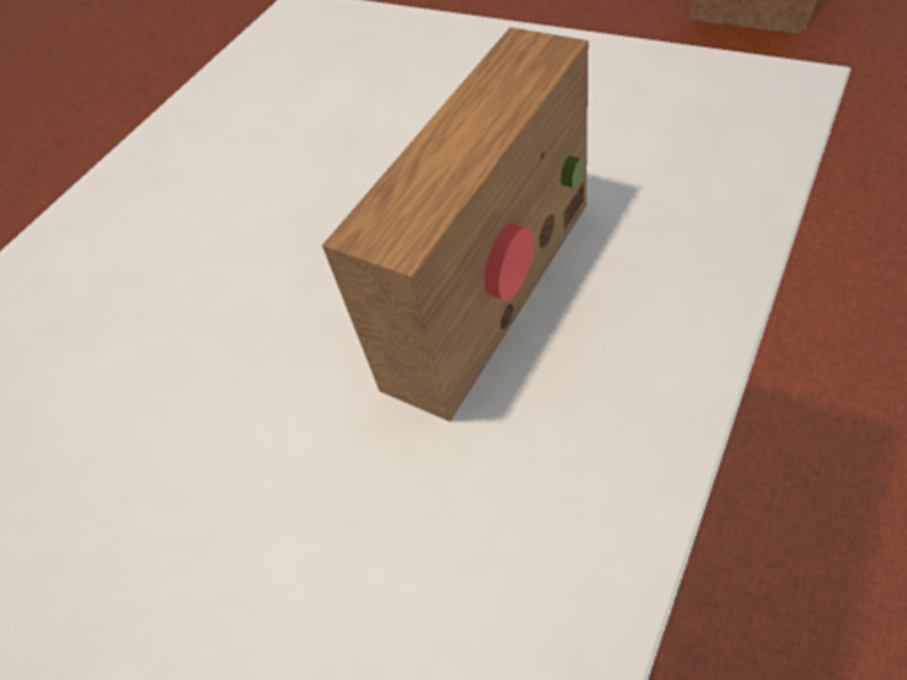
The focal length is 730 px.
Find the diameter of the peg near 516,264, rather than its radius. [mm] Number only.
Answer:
43
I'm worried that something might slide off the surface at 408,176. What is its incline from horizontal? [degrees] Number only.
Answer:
0
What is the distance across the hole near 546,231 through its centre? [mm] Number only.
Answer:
23
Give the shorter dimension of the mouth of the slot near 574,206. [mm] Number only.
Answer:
18
